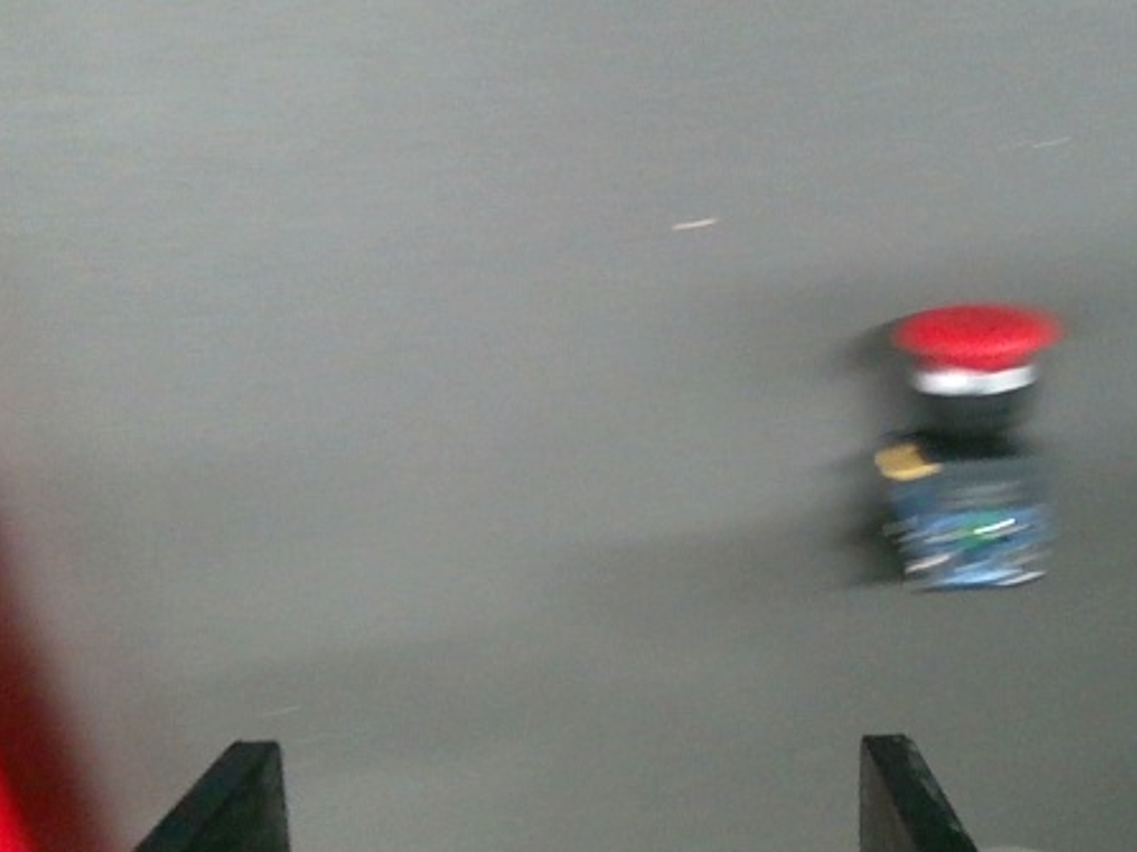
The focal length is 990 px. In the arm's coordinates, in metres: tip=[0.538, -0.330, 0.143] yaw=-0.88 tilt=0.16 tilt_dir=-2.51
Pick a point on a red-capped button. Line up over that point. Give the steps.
Red-capped button: pixel (955, 336)
Going straight down, the gripper lands at: (609, 514)
Gap right in the picture ~ 0.096 m
Gap up in the picture ~ 0.058 m
Picture right, in the arm's axes = (cos(yaw), sin(yaw)) = (cos(-0.88), sin(-0.88)) = (0.637, -0.771)
Picture up, in the arm's axes = (-sin(yaw), cos(yaw)) = (0.771, 0.637)
Move = gap right * picture right + gap up * picture up = 0.096 * (0.637, -0.771) + 0.058 * (0.771, 0.637) = (0.106, -0.037) m
New position = tip + move = (0.538, -0.330) + (0.106, -0.037) = (0.644, -0.367) m
Length of the move = sqrt(0.106**2 + (-0.037)**2) = 0.112 m
Already lined up (within 0.02 m)? 0.112 >= 0.02, so no
